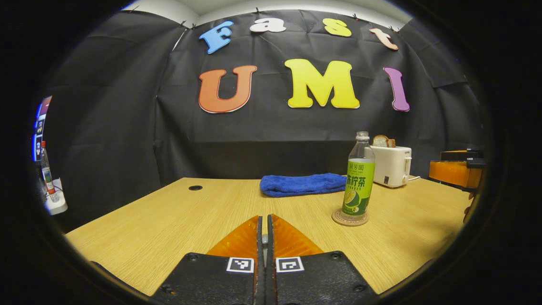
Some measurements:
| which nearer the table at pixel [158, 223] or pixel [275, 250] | Pixel [275, 250] |
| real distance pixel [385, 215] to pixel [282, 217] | 24.6cm |
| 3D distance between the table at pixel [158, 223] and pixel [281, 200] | 33.1cm |
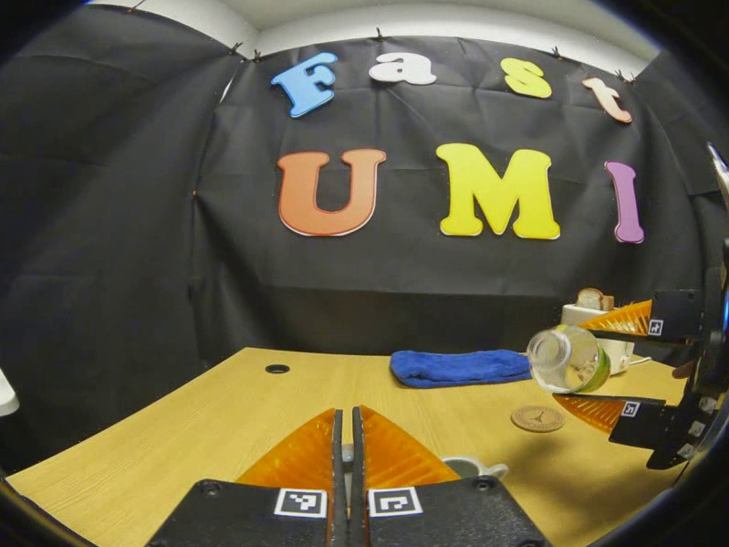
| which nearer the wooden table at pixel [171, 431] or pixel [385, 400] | The wooden table at pixel [171, 431] |
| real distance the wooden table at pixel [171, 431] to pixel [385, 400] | 34.0cm |
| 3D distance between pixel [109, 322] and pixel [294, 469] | 76.2cm |
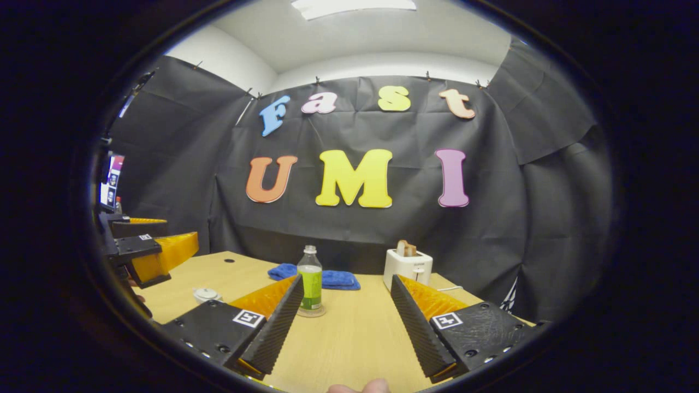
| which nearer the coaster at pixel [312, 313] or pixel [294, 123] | The coaster at pixel [312, 313] |
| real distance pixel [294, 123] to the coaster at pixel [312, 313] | 115.3cm |
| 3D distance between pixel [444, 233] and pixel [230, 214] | 119.4cm |
